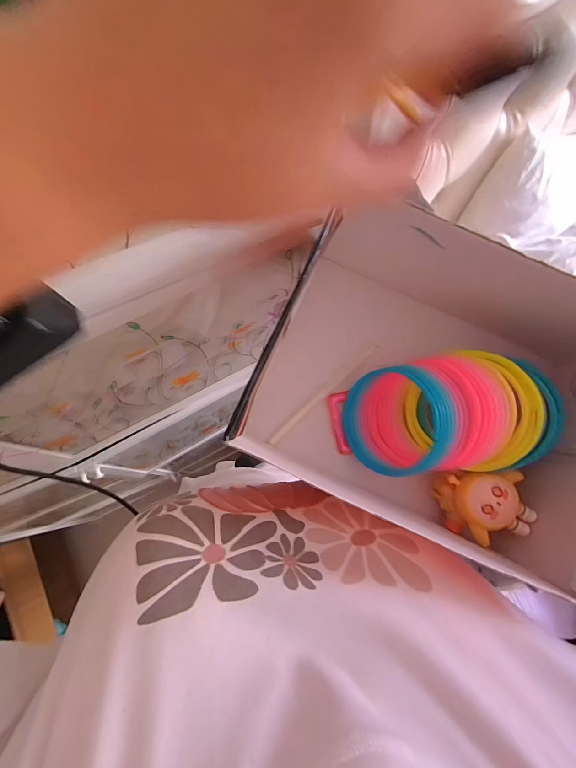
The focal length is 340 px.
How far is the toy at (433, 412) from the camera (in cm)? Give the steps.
Opposite edges: (331, 418), (564, 407)
Actual size ≈ 18.1 cm
Size in pixels = √((564 - 331)² + (418 - 407)²) = 233 px
Distance from the camera = focal length × actual size / size in pixels = 340 × 18.1 / 233 = 26.4 cm
